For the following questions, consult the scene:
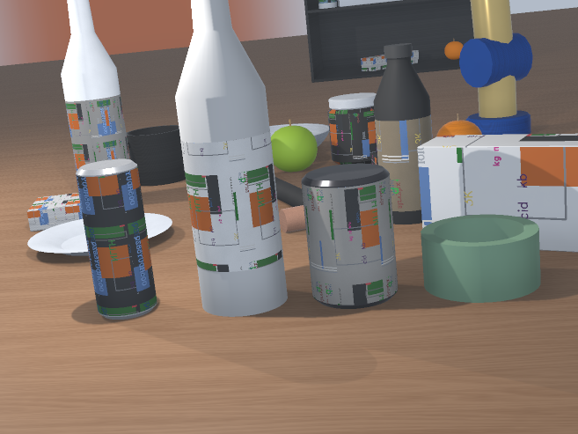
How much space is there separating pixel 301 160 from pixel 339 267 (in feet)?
1.905

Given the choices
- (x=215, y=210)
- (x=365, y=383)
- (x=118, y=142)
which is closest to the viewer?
(x=365, y=383)

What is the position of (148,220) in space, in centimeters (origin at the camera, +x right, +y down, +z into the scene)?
(-17.1, 0.4, 106.3)

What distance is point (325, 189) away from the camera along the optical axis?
70.8 centimetres

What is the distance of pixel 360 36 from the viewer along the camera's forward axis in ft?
9.340

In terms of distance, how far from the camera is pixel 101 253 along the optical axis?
0.745 meters

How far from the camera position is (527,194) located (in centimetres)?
82.7

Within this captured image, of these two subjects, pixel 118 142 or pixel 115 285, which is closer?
pixel 115 285

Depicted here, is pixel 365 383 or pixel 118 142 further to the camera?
pixel 118 142

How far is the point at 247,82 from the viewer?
707 millimetres

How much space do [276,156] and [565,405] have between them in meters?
0.803

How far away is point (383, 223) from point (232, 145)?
0.138 m

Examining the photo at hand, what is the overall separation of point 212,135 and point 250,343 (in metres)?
0.169

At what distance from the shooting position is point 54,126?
2199 mm

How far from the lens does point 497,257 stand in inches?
27.85

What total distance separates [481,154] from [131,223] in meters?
0.337

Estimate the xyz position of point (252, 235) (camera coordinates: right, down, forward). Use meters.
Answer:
(-0.031, 0.015, 0.727)

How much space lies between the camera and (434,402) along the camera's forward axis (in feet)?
1.827

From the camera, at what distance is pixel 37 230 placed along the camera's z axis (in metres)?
1.116

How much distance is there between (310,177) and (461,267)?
143 millimetres

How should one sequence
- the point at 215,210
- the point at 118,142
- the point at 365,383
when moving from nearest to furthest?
the point at 365,383 → the point at 215,210 → the point at 118,142

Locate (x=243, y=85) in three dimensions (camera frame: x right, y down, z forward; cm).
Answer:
(-3.7, -10.5, 70.3)
